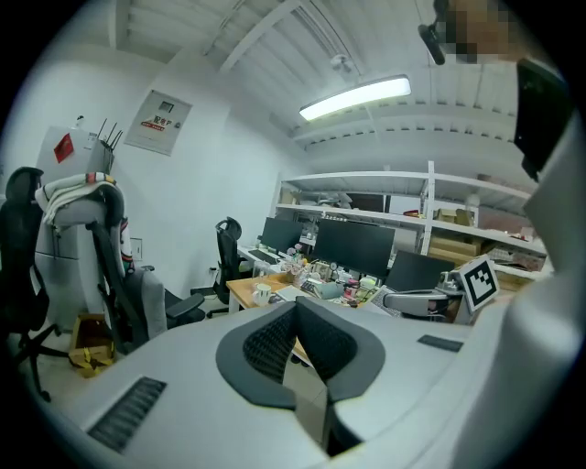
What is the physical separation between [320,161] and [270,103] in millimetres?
1327

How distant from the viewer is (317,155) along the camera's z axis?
96.78 inches

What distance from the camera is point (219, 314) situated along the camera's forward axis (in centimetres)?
135.5

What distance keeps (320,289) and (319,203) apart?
1259 millimetres

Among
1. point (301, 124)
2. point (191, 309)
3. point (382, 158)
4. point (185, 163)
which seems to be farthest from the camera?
point (301, 124)

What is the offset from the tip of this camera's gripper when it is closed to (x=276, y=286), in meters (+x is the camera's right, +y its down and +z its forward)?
(-0.131, 0.320, 0.788)

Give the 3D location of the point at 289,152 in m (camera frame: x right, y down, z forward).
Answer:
(-0.078, -1.411, 2.263)

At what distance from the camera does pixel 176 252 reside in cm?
113.8

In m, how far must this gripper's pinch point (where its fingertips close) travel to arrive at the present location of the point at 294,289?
0.783

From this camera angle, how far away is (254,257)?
4.614ft

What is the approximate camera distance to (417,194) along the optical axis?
135.7 centimetres

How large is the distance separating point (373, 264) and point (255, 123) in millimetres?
2241

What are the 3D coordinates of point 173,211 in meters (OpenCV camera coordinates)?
(-1.148, -0.195, 1.061)

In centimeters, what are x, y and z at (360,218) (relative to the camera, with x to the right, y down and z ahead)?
(88.5, -17.6, 174.1)

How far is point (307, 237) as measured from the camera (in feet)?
5.760

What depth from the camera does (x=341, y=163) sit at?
2318 mm

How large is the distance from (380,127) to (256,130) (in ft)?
6.112

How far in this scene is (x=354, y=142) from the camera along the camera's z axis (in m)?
1.980

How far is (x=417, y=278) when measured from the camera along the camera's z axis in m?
0.590

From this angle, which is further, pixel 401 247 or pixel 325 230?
pixel 401 247

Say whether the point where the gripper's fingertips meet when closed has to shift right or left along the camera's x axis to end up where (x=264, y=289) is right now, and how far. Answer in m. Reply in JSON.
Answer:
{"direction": "left", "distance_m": 0.152}

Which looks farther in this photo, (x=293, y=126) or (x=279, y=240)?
(x=293, y=126)

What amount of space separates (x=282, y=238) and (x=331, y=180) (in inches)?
38.70

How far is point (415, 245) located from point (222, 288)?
214.5 cm

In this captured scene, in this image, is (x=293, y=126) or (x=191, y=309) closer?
(x=191, y=309)

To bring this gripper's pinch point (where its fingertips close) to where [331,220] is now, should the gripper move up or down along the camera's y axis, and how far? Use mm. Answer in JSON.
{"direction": "up", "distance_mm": 151}

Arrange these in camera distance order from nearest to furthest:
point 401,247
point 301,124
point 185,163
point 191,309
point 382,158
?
point 191,309 → point 185,163 → point 401,247 → point 382,158 → point 301,124
